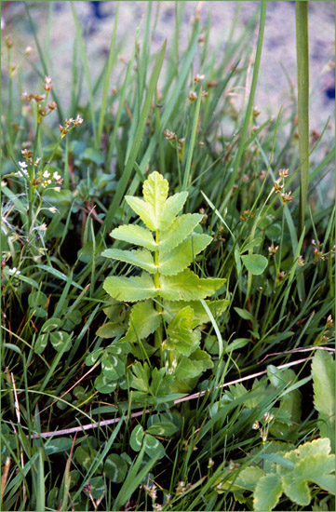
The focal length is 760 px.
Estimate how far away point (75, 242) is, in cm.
62.9
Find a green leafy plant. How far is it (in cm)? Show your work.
Position in the image: (164, 287)
Edge pixels: (154, 171), (171, 387)
Size in pixels = sqrt((171 - 154)^2 + (387 - 171)^2) = 217 px
Real size: about 14.6 cm
Depth = focal length * real size / size in pixels = 760 * 14.6 / 217 = 51.1 cm
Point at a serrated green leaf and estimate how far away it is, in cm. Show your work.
Position in the image: (324, 392)
Edge pixels: (321, 350), (333, 444)
Size in pixels = sqrt((333 - 321)^2 + (444 - 350)^2) = 95 px
Real size: about 6.4 cm
Depth = focal length * real size / size in pixels = 760 * 6.4 / 95 = 51.2 cm
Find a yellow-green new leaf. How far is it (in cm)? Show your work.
Position in the image: (196, 310)
Edge pixels: (163, 312), (226, 308)
Size in pixels = sqrt((226 - 163)^2 + (312 - 308)^2) = 63 px
Real size: about 4.4 cm
Depth = focal length * real size / size in pixels = 760 * 4.4 / 63 = 53.1 cm
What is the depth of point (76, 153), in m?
0.696
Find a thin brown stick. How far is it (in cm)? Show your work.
Position in the image: (148, 410)
Edge pixels: (31, 436), (315, 346)
Size in pixels = sqrt((315 - 31)^2 + (436 - 346)^2) = 298 px
Real size: about 19.8 cm
Depth = focal length * real size / size in pixels = 760 * 19.8 / 298 = 50.5 cm
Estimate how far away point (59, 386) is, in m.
0.510
